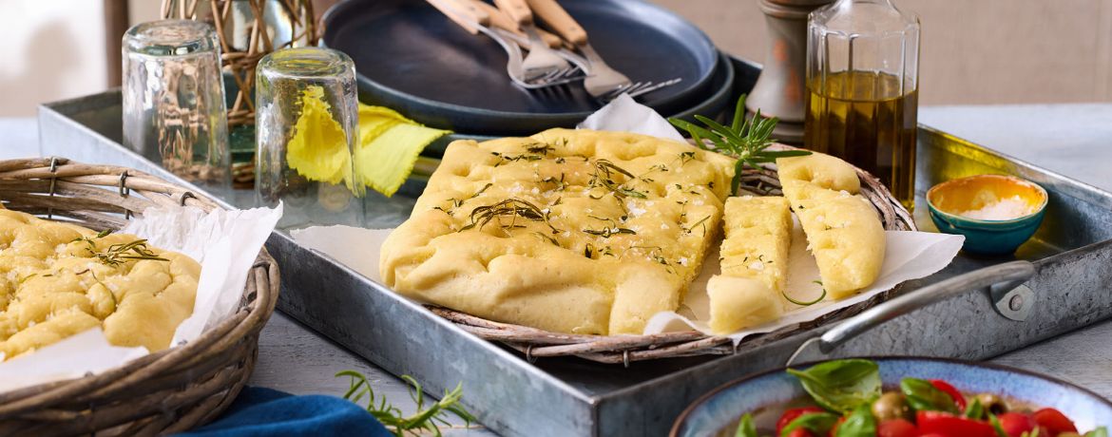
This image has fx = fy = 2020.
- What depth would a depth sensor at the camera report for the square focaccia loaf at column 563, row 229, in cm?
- around 118.8 cm
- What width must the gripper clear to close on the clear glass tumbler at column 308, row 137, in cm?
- around 6.6 cm
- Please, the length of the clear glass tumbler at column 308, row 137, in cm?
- around 11.5 cm
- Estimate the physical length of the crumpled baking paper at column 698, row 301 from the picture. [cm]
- around 38.0 cm
